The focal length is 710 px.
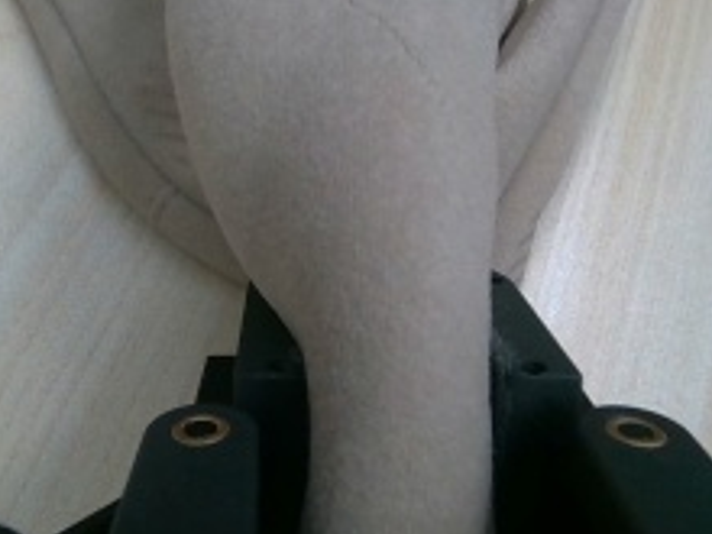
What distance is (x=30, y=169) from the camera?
0.382 feet

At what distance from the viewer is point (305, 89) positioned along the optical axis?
3.41 inches

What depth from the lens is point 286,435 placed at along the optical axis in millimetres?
79

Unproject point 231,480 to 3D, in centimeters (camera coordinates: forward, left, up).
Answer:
(6.3, 1.1, -1.9)

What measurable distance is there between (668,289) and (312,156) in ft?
0.297

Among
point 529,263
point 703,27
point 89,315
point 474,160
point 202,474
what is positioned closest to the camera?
point 202,474

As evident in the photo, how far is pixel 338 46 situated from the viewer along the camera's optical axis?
8.8cm

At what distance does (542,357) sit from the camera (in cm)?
8.2

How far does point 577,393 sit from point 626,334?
2.48 inches

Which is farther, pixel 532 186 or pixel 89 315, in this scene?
pixel 532 186

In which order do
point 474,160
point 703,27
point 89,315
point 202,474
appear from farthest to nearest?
1. point 703,27
2. point 89,315
3. point 474,160
4. point 202,474

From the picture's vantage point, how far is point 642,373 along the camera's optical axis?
13.5 cm

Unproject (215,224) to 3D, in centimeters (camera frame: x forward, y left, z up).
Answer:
(10.0, 2.0, 0.6)

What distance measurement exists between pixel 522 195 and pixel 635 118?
4.3 cm

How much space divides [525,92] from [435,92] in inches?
1.81

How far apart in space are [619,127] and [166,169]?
10.1cm

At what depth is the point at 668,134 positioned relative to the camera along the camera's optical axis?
15.7 cm

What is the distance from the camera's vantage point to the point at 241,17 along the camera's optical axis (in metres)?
0.089

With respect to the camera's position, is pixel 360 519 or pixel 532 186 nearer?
pixel 360 519

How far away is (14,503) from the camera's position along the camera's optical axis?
3.89 inches

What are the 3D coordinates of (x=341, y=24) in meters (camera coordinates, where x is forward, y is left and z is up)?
(0.089, 0.002, 0.031)

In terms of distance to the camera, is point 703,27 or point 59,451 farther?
point 703,27
